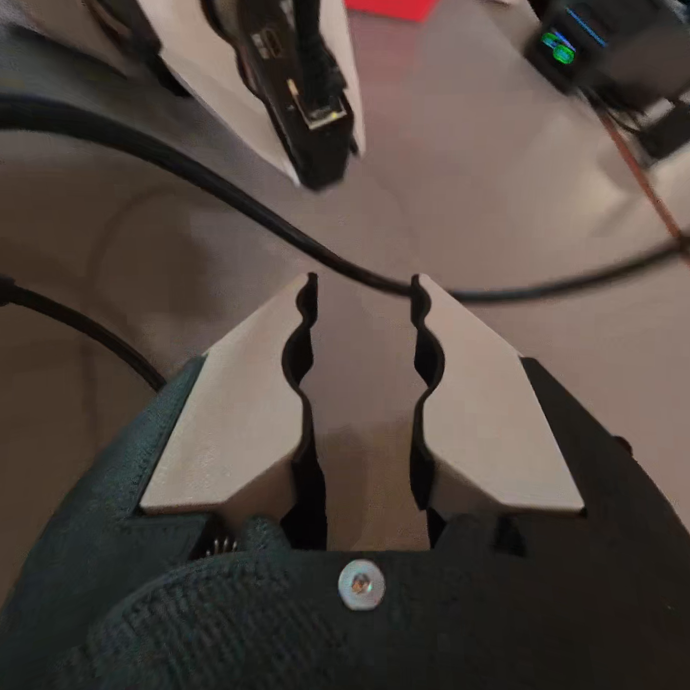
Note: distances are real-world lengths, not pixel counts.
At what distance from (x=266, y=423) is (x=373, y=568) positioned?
0.035 m

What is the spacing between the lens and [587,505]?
0.208ft

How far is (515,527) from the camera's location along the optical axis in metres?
0.062

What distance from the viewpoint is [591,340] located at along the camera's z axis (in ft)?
0.955

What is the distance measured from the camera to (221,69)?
0.138m

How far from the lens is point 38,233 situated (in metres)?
0.195

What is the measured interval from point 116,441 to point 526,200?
0.343 m

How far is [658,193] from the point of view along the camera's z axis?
0.390 m

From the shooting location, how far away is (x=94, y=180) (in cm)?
21.0

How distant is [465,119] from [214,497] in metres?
0.365

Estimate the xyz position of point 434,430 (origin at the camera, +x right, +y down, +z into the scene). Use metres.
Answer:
(0.017, 0.016, 0.077)

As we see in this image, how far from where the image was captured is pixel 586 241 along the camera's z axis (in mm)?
327

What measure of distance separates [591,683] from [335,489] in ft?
0.542

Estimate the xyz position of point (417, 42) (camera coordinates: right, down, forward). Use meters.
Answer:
(0.068, -0.282, 0.341)

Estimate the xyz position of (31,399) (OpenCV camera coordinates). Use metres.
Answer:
(-0.131, 0.022, 0.175)

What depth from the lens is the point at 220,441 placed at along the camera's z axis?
0.252 ft
